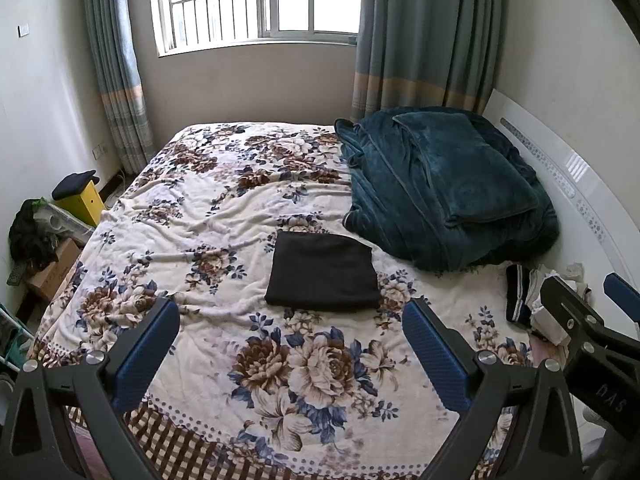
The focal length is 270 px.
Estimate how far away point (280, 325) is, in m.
0.665
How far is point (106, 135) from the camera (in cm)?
179.6
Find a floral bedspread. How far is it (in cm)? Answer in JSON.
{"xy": [209, 203], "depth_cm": 100.9}
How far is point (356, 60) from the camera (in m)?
1.313
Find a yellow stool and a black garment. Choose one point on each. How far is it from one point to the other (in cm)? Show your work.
Yellow stool: pixel (83, 197), depth ≈ 134.5 cm
Black garment: pixel (323, 272), depth ≈ 75.3 cm
Gap in the image plane ≈ 141.9 cm
Depth gap = 134.5 − 75.3 = 59.2 cm
Distance = √(gap in the image plane² + depth gap²) = √(141.9² + 59.2²) = 153.8 cm
